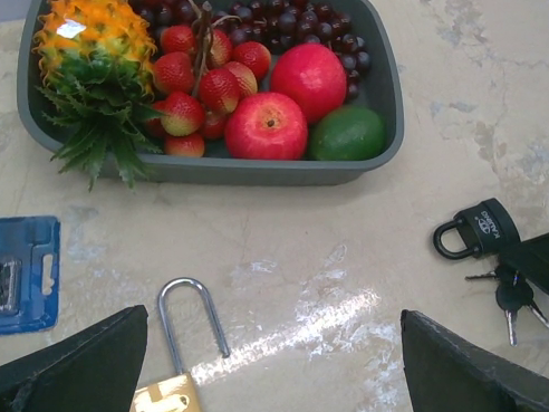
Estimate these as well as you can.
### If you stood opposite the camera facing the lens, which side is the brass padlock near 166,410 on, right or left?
right

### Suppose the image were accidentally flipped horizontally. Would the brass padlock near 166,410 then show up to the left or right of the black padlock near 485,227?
right

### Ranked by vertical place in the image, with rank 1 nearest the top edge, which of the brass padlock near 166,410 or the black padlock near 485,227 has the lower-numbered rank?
the black padlock

